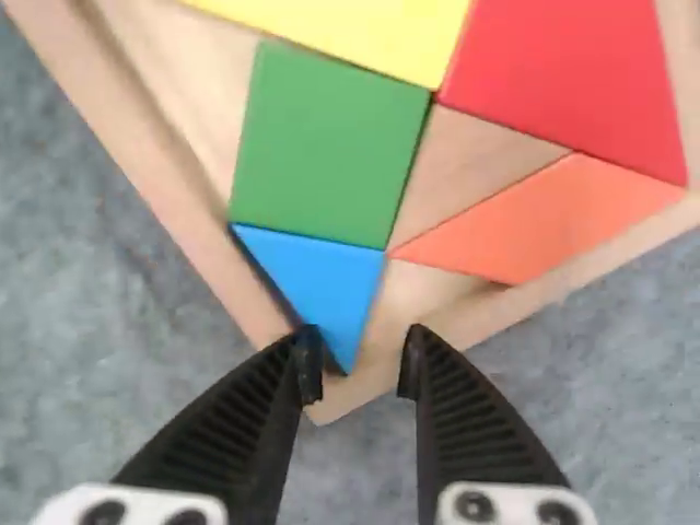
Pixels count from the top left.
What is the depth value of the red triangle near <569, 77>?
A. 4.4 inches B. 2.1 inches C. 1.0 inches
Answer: A
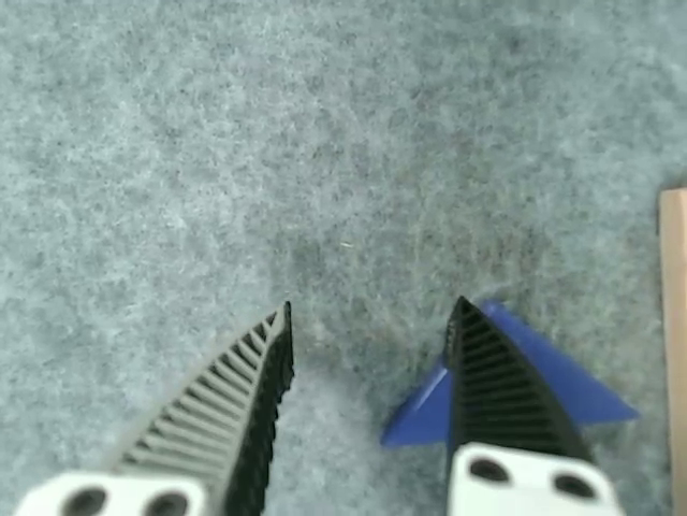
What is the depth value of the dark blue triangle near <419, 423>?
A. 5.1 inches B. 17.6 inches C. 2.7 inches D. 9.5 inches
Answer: A
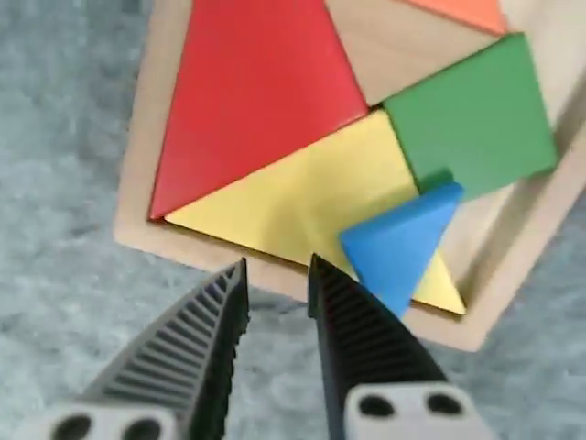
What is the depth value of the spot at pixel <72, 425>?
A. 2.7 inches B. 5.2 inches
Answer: A
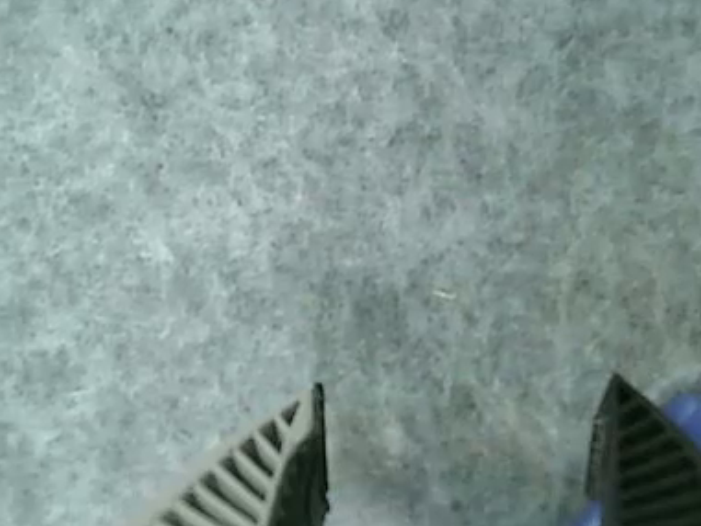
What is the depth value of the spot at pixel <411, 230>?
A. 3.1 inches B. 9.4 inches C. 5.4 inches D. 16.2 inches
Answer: C
